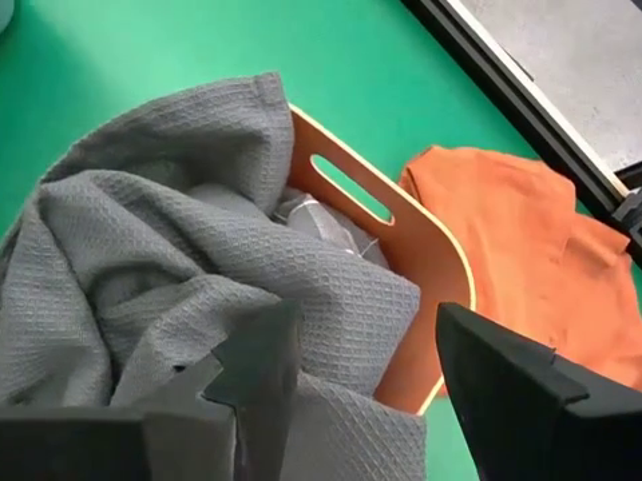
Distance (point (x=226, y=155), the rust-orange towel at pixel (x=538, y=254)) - 10 inches
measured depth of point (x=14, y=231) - 8 inches
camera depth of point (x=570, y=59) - 54 inches
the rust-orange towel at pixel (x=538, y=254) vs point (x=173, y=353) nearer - Point (x=173, y=353)
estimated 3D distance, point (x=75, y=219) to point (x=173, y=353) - 3 inches
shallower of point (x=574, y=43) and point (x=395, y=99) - Point (x=395, y=99)
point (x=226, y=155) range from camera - 9 inches
